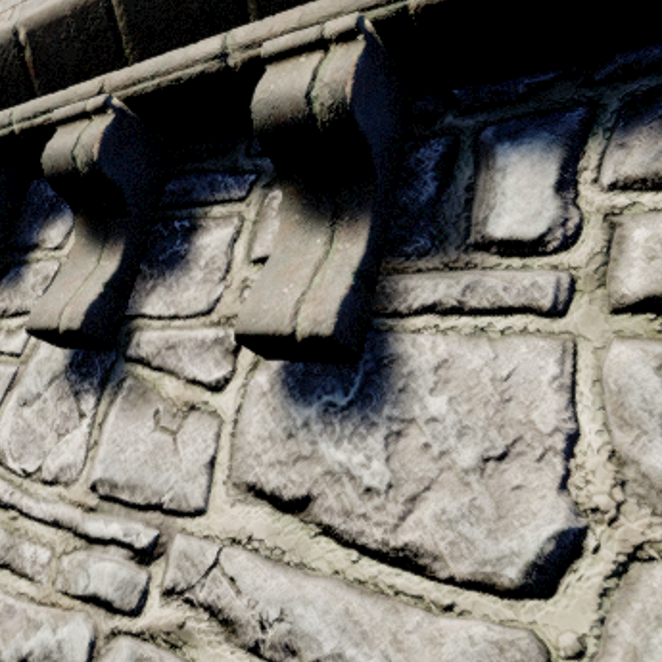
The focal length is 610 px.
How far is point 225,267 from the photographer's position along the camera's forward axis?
6.55 feet

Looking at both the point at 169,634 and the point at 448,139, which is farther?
the point at 448,139

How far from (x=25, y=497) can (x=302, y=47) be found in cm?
172

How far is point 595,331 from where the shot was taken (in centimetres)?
135

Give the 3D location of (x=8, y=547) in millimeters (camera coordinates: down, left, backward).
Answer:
(747, 1110, -2030)

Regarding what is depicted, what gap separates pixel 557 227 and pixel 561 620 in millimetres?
849

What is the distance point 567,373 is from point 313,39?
41.7 inches

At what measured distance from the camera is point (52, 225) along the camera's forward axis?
2657 millimetres

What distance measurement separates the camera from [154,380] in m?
1.97

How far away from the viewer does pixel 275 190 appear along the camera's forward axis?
6.60 feet

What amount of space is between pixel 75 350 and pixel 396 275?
1293 millimetres

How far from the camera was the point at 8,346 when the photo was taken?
2485 millimetres

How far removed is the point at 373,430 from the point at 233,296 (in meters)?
0.68

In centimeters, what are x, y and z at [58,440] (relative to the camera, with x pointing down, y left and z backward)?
(39, 97, -210)

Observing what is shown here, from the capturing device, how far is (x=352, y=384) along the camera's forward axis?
160 centimetres

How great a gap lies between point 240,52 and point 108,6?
770mm

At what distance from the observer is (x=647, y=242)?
1365 millimetres

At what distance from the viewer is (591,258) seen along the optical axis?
141 centimetres

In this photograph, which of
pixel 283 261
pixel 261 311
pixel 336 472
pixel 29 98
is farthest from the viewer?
pixel 29 98

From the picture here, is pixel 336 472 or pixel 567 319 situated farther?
pixel 336 472

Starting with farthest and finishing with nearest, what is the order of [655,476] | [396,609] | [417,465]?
[417,465] > [396,609] > [655,476]

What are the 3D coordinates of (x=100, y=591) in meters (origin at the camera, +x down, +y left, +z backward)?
(0.77, 0.68, -1.76)
